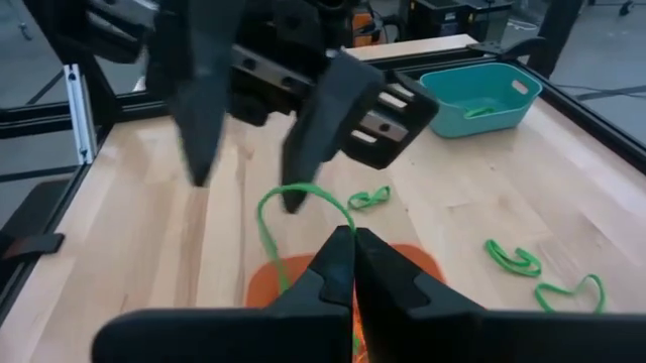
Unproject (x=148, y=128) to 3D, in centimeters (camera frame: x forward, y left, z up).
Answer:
(54.9, 29.5, 9.2)

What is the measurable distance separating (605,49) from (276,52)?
11.711 feet

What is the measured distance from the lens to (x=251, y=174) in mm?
444

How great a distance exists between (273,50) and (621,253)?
38.3 cm

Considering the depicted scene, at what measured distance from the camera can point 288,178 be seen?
0.128 m

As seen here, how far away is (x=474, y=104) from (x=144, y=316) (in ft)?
1.904

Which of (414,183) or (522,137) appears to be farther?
(522,137)

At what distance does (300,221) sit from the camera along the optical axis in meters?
0.380

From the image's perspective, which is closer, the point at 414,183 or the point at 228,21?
the point at 228,21

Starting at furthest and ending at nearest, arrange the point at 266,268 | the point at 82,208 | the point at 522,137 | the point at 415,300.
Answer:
1. the point at 522,137
2. the point at 82,208
3. the point at 266,268
4. the point at 415,300

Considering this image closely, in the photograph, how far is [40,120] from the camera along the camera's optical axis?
0.557 meters

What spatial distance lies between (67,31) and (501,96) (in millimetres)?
552

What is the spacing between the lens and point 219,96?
0.379 ft

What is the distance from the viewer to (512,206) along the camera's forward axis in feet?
1.228

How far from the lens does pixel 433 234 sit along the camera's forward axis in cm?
35.3

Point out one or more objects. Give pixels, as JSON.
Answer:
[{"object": "green rubber band", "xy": [294, 189]}]

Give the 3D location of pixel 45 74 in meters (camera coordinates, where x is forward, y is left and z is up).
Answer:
(2.648, 2.275, 0.891)

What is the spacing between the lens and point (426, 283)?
6.7cm
